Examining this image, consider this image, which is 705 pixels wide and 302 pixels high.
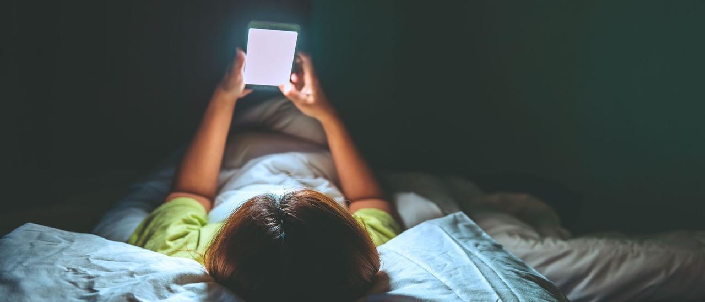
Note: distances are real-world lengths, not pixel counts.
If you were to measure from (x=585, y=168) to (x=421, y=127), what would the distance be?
0.51 m

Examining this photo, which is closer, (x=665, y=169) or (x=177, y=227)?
(x=177, y=227)

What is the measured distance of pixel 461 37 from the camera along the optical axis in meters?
1.47

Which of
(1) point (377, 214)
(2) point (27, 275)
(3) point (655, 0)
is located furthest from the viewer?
(3) point (655, 0)

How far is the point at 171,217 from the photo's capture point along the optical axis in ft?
2.85

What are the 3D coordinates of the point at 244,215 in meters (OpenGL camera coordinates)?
(-0.14, -0.08, -0.62)

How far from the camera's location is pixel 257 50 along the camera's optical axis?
3.21 ft

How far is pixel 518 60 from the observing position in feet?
4.62

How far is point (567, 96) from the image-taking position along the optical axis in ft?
4.38

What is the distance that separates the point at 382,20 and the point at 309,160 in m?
0.56

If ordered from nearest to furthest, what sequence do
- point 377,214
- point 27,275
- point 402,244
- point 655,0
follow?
1. point 27,275
2. point 402,244
3. point 377,214
4. point 655,0

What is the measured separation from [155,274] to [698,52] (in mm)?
1260

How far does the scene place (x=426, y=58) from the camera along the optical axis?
1513 mm

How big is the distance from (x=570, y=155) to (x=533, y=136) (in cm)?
11

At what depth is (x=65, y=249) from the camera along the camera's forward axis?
0.59m

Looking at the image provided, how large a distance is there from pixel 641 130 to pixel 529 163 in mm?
317

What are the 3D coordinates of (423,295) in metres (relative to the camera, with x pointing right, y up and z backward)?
(0.08, -0.17, -0.57)

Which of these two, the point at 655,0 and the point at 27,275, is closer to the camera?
the point at 27,275

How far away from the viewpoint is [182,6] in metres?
1.30

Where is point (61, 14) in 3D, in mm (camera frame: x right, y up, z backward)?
(-753, 353, -1233)

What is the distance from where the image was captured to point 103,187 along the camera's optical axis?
3.96ft

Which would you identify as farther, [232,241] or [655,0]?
[655,0]

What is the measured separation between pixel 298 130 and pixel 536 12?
0.74 m
